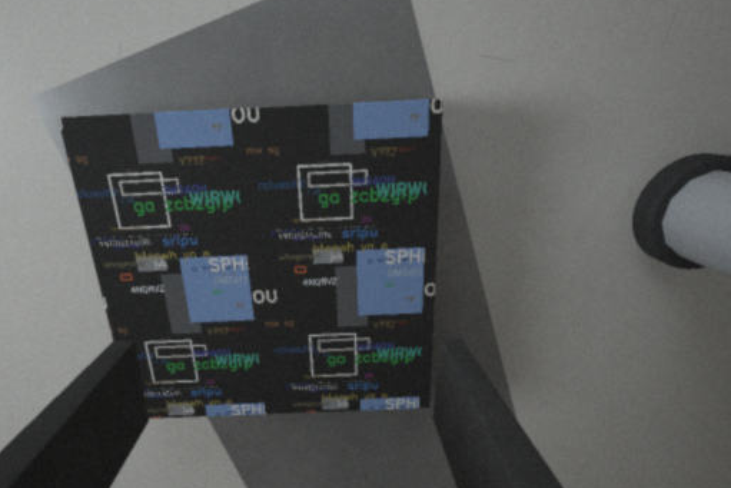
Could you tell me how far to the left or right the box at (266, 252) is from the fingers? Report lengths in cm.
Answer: 3.3 cm to the left.
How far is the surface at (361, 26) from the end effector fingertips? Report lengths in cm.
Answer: Approx. 28.6 cm.
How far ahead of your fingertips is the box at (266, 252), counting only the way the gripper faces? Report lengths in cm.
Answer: Approx. 20.4 cm.
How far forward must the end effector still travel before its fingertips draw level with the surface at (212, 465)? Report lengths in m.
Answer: Approx. 0.262 m.
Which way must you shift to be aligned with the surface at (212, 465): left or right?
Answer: Left.
